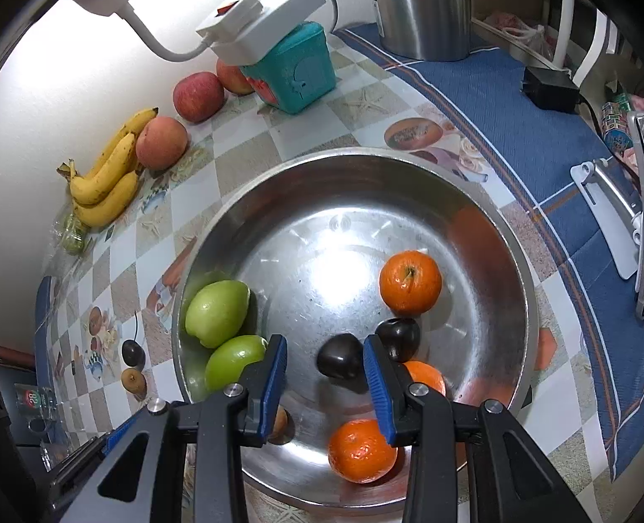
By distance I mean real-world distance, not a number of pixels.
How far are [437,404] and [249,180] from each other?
0.224 m

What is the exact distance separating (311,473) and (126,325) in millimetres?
246

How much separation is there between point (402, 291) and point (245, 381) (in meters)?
0.090

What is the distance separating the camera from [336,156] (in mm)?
167

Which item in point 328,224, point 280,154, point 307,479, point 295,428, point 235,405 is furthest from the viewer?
point 280,154

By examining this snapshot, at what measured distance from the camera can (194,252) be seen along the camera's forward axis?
0.176 meters

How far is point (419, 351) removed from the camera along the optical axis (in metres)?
0.145

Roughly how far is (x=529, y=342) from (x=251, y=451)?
183mm

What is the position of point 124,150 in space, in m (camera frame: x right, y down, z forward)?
(-0.265, -0.155, 0.247)

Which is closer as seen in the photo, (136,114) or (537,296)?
(537,296)

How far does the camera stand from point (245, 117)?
0.265 m

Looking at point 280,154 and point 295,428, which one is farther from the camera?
point 280,154

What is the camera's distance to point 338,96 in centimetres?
23.4

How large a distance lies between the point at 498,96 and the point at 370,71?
149mm

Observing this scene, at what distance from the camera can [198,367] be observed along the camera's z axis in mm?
160

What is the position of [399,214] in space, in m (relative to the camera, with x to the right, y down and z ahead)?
(0.054, -0.033, 0.172)

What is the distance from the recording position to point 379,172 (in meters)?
0.164

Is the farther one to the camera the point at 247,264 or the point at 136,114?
the point at 136,114

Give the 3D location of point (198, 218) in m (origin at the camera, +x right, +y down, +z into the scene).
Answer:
(-0.120, -0.043, 0.230)

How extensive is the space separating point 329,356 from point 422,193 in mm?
116

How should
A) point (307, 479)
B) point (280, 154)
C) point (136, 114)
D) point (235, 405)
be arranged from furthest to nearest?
1. point (136, 114)
2. point (280, 154)
3. point (307, 479)
4. point (235, 405)

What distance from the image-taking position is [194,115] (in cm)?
27.7

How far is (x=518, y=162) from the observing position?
160 mm
